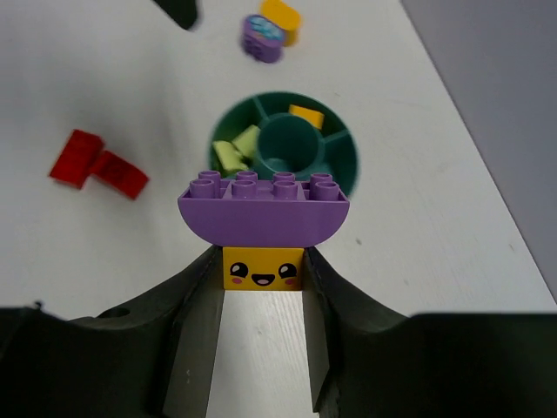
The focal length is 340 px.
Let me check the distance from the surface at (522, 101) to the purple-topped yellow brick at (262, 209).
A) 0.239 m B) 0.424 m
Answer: B) 0.424 m
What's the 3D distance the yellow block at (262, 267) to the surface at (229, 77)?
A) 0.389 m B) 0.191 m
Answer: A) 0.389 m
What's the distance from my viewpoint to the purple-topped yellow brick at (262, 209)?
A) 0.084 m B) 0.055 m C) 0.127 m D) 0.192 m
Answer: C) 0.127 m
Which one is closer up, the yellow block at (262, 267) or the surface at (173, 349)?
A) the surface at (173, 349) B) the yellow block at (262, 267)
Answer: A) the surface at (173, 349)
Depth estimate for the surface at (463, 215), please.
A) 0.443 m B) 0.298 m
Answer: A) 0.443 m
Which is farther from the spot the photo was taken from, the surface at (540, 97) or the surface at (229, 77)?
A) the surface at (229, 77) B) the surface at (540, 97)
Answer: A) the surface at (229, 77)
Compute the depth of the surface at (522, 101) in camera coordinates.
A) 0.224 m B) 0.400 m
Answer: B) 0.400 m
